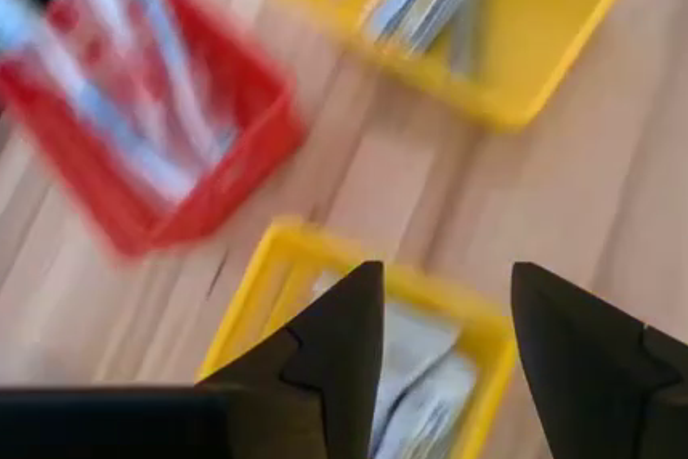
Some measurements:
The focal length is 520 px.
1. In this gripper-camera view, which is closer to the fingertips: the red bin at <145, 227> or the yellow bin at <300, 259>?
yellow bin
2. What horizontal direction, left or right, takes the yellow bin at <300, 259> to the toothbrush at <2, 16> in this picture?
left
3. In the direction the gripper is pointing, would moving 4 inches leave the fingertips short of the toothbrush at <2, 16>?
Yes.
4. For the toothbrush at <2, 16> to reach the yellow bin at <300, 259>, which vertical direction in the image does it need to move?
down
